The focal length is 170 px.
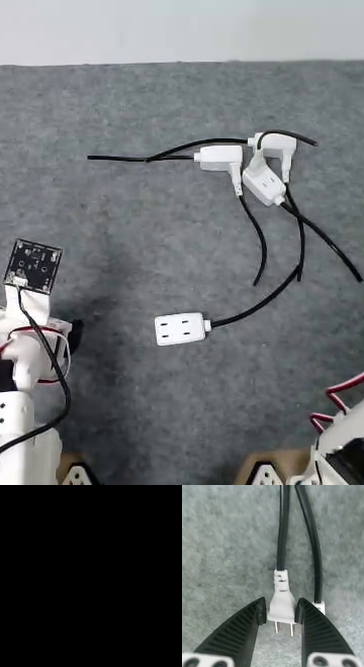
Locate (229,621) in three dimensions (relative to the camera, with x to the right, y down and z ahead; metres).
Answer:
(-0.025, 0.026, 0.101)

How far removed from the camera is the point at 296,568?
129 millimetres

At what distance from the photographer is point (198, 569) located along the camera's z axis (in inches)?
5.00

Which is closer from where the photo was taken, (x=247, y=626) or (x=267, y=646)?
(x=247, y=626)

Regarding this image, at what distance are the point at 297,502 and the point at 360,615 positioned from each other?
109 mm

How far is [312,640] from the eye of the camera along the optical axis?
0.293 feet

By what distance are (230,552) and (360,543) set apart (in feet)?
0.300

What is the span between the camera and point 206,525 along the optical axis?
4.47 inches

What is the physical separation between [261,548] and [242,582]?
32 mm

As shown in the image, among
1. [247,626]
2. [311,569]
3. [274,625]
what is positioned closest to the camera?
[247,626]

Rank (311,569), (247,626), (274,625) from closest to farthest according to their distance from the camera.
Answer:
(247,626)
(311,569)
(274,625)

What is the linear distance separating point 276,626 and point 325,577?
0.058m

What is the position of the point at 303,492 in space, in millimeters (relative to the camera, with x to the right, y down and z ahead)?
(18, -51, 105)

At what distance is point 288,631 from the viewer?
156 millimetres

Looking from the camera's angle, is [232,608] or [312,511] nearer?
[312,511]

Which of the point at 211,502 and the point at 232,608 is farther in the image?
the point at 232,608

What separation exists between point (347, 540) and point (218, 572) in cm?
9.6

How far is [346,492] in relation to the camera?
107 millimetres

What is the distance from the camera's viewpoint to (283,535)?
0.376 feet

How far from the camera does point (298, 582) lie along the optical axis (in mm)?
134

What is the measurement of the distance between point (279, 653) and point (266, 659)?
1.5 centimetres

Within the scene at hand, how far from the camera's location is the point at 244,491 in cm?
10.5

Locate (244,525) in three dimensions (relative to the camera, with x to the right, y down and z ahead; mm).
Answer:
(-19, -33, 114)
